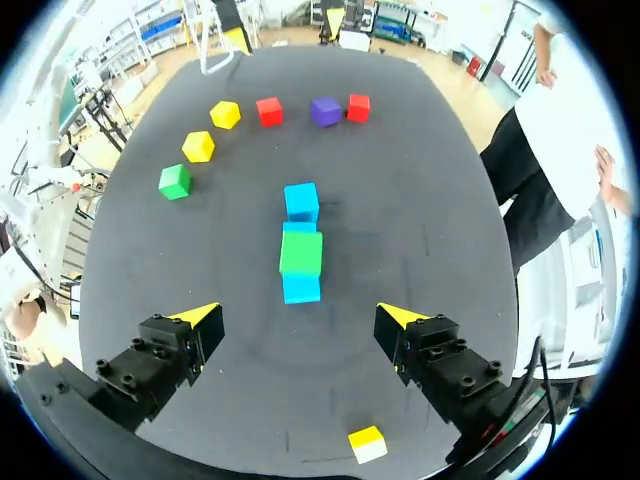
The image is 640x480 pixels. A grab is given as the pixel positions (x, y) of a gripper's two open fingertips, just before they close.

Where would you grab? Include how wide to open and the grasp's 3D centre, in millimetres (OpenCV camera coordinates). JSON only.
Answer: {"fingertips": [[252, 119], [287, 111]], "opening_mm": 52, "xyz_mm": [-54, -172, 270]}

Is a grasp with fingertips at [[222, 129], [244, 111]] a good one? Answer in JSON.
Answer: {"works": true}

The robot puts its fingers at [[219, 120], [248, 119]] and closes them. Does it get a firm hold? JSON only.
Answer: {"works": false, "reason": "finger_hits_object"}

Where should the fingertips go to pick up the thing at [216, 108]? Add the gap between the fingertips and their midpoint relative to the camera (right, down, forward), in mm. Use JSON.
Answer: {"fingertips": [[207, 117], [243, 125]], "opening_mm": 75, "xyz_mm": [-125, -169, 267]}

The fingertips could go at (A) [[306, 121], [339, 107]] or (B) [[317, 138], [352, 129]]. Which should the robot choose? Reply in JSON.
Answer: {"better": "A", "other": "misses"}

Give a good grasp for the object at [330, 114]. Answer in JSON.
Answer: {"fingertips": [[309, 107], [342, 123]]}

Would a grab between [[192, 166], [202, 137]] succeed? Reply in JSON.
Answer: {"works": true}

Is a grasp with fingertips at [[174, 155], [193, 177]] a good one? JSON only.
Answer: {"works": false, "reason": "slips"}

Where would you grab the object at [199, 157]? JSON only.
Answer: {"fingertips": [[178, 162], [221, 135]]}

